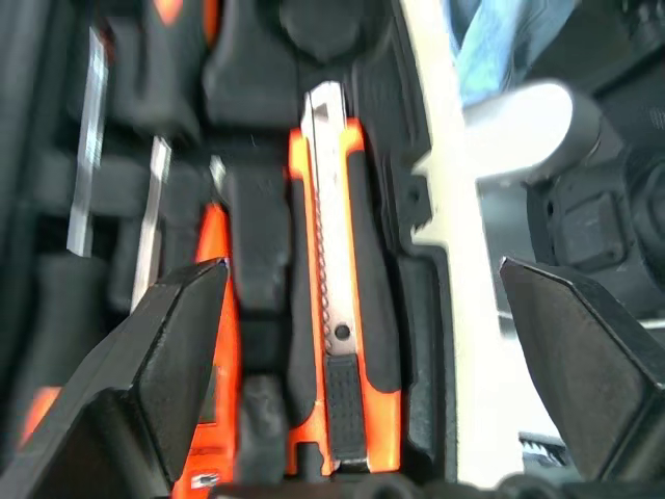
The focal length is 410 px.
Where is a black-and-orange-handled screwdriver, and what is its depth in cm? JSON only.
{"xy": [347, 400], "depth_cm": 13.2}
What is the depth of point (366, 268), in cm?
14.4
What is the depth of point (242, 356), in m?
0.136
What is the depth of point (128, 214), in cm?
13.5
